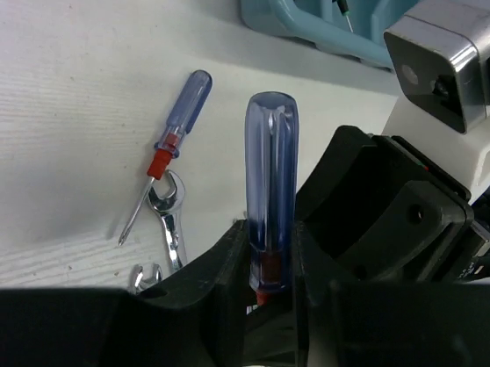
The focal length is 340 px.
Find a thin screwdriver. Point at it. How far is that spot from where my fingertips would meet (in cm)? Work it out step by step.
Where the fingertips would meet: pixel (269, 228), depth ~ 14.9 cm
Thin screwdriver: pixel (182, 118), depth ~ 27.7 cm
Forward = object depth - fingertip depth = 27.7 - 14.9 = 12.8 cm
Right of the fingertips ~ -7.6 cm
Down from the fingertips ~ -7.5 cm
Straight-line distance = sqrt(forward**2 + right**2 + down**2) = sqrt(12.8**2 + (-7.6)**2 + (-7.5)**2) = 16.7 cm
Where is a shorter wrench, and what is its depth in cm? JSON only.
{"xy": [167, 205], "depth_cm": 28.1}
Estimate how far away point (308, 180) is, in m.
0.173
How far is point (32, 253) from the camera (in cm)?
21.2
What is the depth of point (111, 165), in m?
0.247
